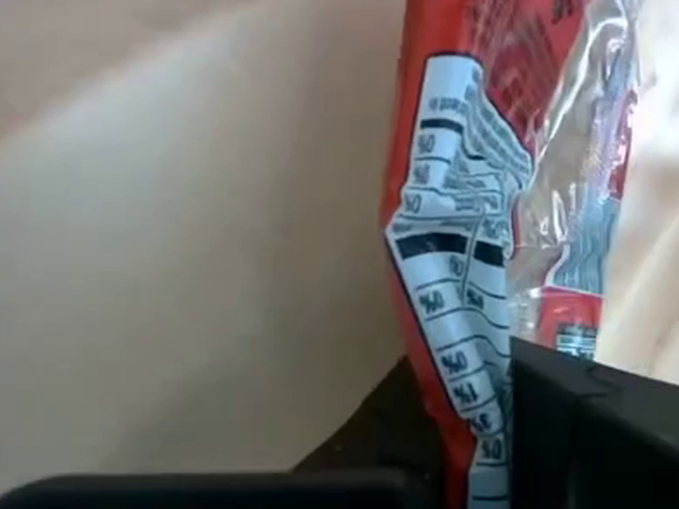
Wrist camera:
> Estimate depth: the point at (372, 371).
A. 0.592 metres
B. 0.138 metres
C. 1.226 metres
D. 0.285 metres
B
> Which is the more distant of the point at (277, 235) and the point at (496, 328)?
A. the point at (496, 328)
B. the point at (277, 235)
B
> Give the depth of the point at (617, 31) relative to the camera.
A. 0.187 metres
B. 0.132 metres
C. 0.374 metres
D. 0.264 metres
B
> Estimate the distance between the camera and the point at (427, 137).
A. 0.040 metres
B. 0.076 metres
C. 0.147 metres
B
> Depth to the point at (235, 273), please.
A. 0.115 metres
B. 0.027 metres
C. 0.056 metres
A
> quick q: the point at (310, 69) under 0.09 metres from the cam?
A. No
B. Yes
A
